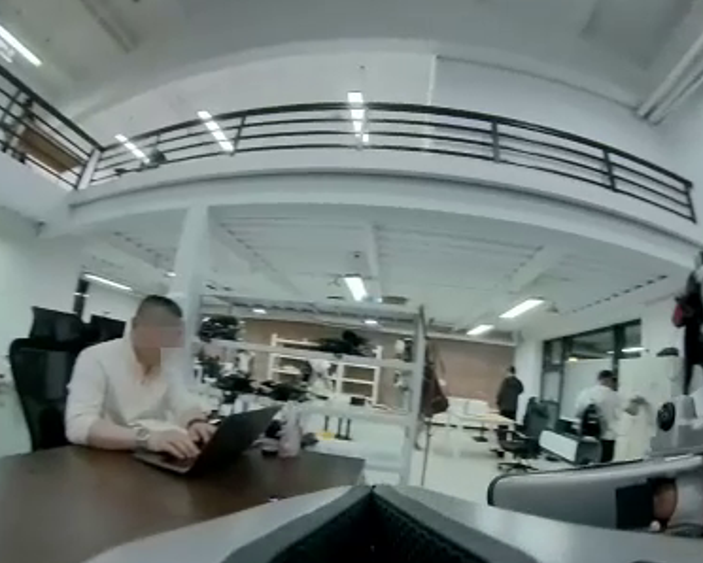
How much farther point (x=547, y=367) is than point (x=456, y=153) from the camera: 1.8 meters.
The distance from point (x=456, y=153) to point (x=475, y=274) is 1.6 meters.
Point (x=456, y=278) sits 3.8 meters from the camera.
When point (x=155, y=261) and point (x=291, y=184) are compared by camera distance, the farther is point (x=155, y=261).
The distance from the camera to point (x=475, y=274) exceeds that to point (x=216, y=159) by 0.9 meters.
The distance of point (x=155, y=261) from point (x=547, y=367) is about 7.2 meters.
